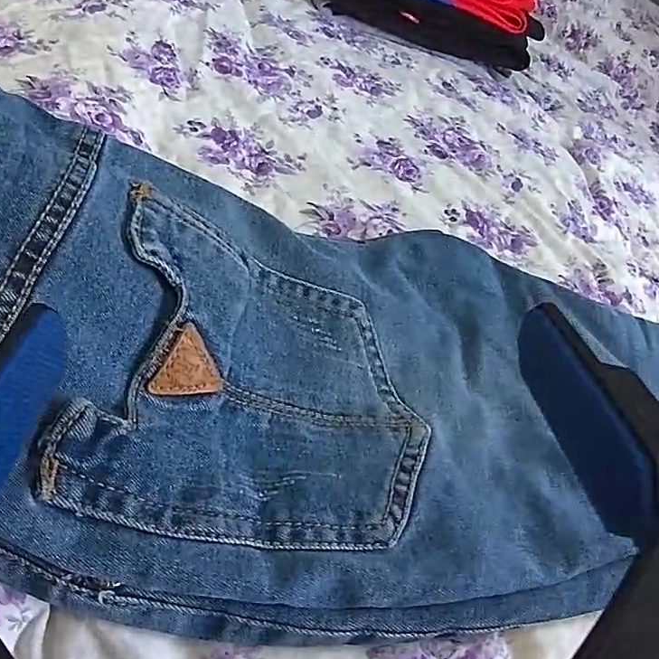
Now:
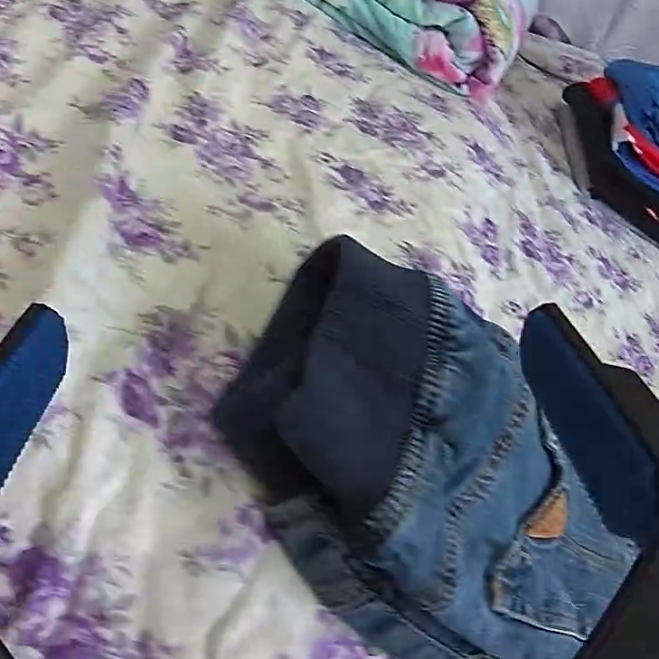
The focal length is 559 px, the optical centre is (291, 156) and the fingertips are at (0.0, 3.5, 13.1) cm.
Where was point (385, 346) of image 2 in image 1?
out of view
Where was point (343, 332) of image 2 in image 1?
out of view
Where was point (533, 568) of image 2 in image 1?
[148, 439]
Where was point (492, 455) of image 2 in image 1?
[14, 276]
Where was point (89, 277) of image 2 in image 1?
out of view
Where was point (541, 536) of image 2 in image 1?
[176, 392]
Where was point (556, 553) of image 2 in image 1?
[225, 417]
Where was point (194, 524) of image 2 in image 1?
out of view
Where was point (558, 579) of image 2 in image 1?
[230, 456]
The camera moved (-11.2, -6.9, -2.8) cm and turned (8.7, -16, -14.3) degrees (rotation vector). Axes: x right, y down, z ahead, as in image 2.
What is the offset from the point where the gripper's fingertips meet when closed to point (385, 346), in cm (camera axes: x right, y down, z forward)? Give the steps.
Match in image 1: out of view, so can't triangulate
Depth ≈ 18.1 cm
Right of the camera ≈ 3.2 cm
Down from the camera ≈ 6.5 cm
Offset = (right, down, depth) - fingertips = (3.2, 6.5, 18.1) - (0.0, 3.5, 13.1) = (3.2, 3.0, 5.0) cm
If I closed now, would that point be between the fingertips? no
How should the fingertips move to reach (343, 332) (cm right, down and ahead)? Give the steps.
Match in image 1: out of view, so can't triangulate
Depth ≈ 18.3 cm
Right of the camera ≈ 1.7 cm
Down from the camera ≈ 6.0 cm
Offset = (right, down, depth) - fingertips = (1.7, 6.0, 18.3) - (0.0, 3.5, 13.1) = (1.7, 2.5, 5.2) cm
If I closed now, would that point be between the fingertips? no
